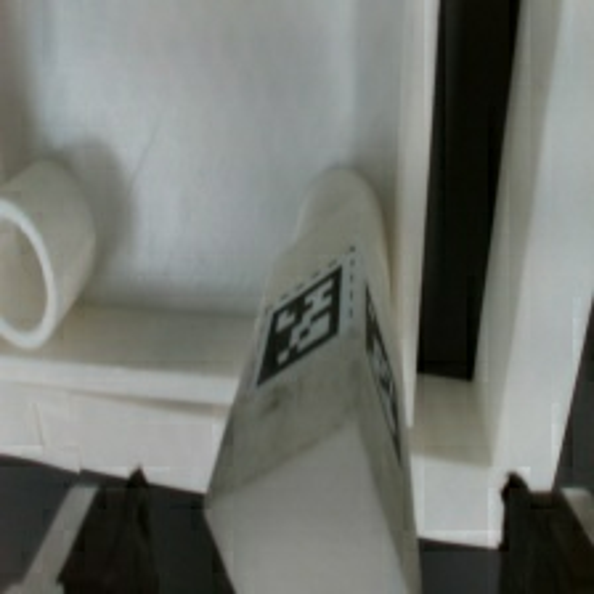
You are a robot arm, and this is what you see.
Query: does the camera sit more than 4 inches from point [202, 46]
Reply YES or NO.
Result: YES
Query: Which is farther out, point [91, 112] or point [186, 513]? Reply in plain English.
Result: It would be point [186, 513].
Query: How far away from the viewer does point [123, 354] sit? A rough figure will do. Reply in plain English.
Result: 6 inches, roughly.
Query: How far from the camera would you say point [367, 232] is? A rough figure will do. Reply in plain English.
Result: About 5 inches from the camera.
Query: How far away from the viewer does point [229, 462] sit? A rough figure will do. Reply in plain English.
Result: Approximately 3 inches.
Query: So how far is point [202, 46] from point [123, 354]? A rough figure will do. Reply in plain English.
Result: About 3 inches apart.
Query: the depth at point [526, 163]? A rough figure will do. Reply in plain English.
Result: Its depth is about 5 inches.
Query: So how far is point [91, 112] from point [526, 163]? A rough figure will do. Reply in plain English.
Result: Looks like 6 inches.
